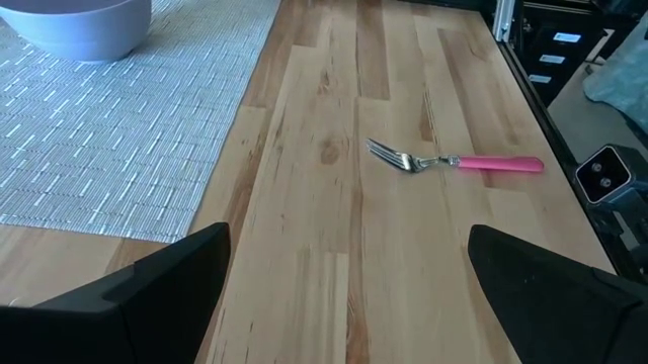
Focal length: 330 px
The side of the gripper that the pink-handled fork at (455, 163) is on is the right.
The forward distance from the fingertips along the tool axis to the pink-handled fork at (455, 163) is 22.9 cm.
